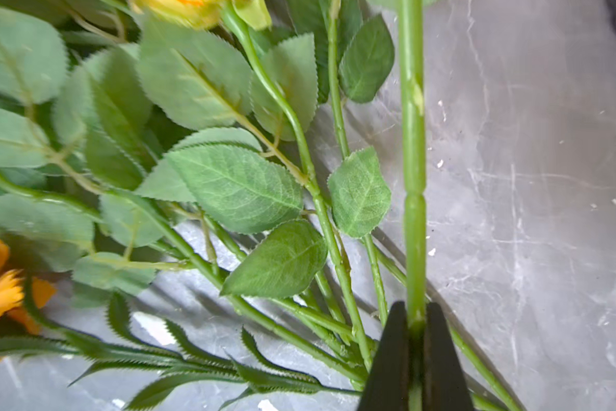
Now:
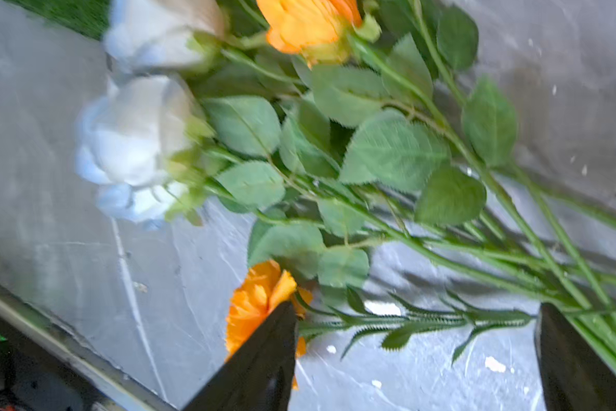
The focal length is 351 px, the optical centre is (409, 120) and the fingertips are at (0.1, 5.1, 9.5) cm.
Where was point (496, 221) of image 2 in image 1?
[326, 274]
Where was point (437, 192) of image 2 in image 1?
[266, 261]
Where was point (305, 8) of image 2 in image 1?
out of view
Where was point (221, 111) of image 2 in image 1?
out of view
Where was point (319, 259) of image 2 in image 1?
[80, 257]
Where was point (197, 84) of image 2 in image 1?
out of view
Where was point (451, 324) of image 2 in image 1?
[230, 379]
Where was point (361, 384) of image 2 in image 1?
[96, 400]
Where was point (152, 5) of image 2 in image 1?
out of view
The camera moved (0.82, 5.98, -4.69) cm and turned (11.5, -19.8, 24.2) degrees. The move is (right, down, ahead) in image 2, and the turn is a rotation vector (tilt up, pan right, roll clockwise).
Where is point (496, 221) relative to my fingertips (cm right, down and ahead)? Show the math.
In image 1: (326, 274)
Lens distortion: small
Without the rotation = (326, 274) rotated by (-11.5, 19.8, -24.2) degrees = (540, 366)
Parallax in y = 366 - 221 = 145 px
Pixels from centre = 366 - 120 = 246 px
Depth = (focal length * move down - pixels from centre * move ahead) / parallax = (351 * 5.98 - 246 * (-4.69)) / 145 = (2098.98 - (-1153.74)) / 145 = 3252.72 / 145 = 22.4 cm
Right of the camera: about 5.5 cm
Down from the camera: about 6.0 cm
From the fingertips = (right, down, depth) - fingertips = (5.5, 6.0, 22.4) - (0.1, 5.1, 9.5) = (5.4, 0.9, 12.9) cm
Is that point where the fingertips would close? no
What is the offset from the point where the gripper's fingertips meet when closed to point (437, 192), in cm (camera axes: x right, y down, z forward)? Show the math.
In image 1: (266, 261)
Lens distortion: small
Without the rotation = (266, 261) rotated by (-11.5, 19.8, -24.2) degrees = (471, 366)
Parallax in y = 366 - 192 = 174 px
Pixels from centre = 366 - 120 = 246 px
Depth = (focal length * move down - pixels from centre * move ahead) / parallax = (351 * 5.98 - 246 * (-4.69)) / 174 = (2098.98 - (-1153.74)) / 174 = 3252.72 / 174 = 18.7 cm
Right of the camera: about 1.5 cm
Down from the camera: about 3.6 cm
From the fingertips = (right, down, depth) - fingertips = (1.5, 3.6, 18.7) - (0.1, 5.1, 9.5) = (1.4, -1.5, 9.2) cm
Is that point where the fingertips would close? no
